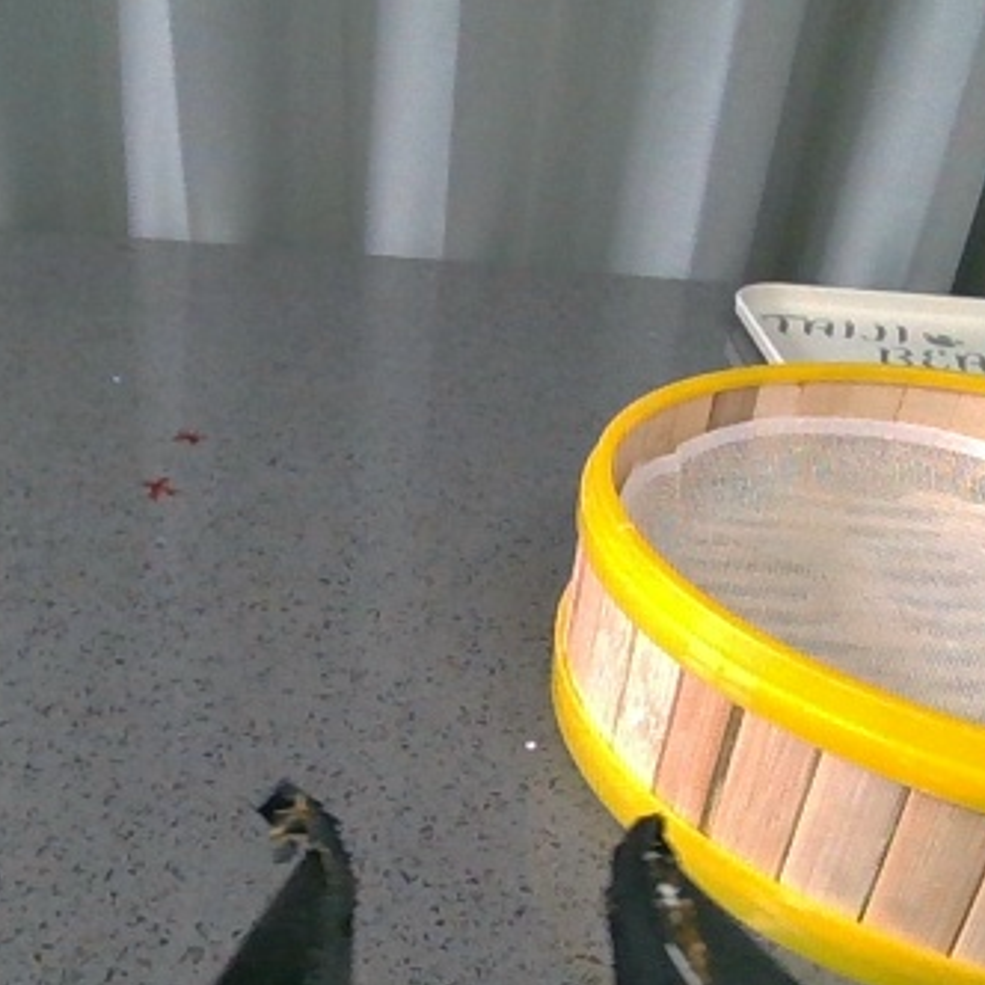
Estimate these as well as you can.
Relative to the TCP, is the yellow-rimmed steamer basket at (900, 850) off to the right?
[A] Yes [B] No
[A] Yes
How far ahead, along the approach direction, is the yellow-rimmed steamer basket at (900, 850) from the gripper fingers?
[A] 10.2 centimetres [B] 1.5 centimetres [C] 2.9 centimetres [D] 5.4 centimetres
[A] 10.2 centimetres
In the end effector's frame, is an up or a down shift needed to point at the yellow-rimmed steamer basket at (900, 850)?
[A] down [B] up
[A] down
